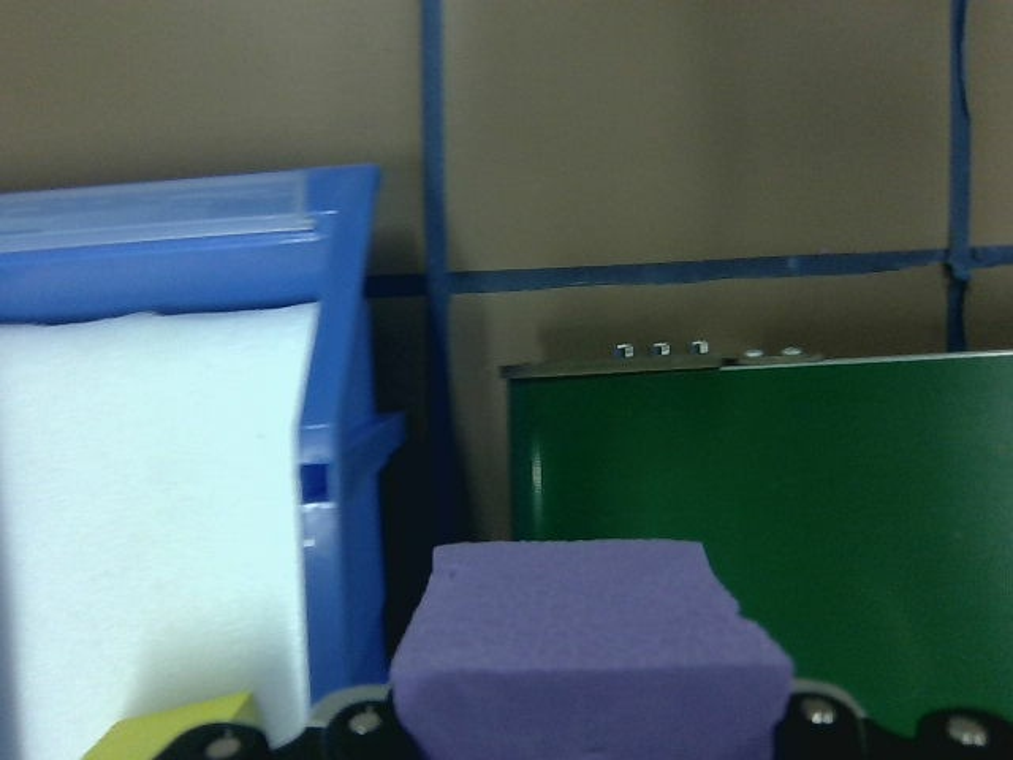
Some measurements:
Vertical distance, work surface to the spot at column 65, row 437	32 millimeters.
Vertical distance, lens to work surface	341 millimeters.
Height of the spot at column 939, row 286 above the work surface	0 millimeters.
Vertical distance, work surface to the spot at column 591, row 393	71 millimeters.
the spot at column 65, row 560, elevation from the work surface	33 millimeters.
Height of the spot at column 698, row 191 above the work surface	0 millimeters.
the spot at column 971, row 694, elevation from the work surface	73 millimeters.
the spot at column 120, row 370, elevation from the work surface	32 millimeters.
